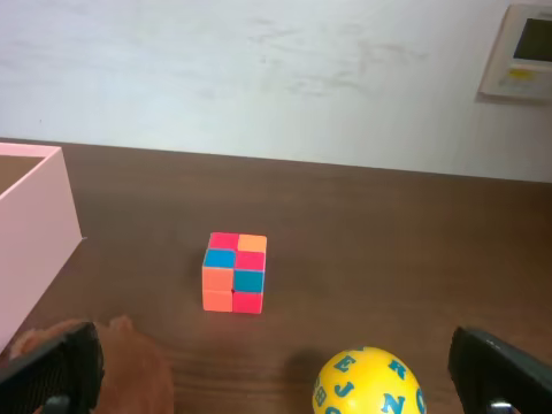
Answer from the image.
> Please provide the camera-relative position of the yellow letter ball as an (x, y, z) triple in metres, using the convention x right, y up, z backward.
0.048, -0.099, -0.206
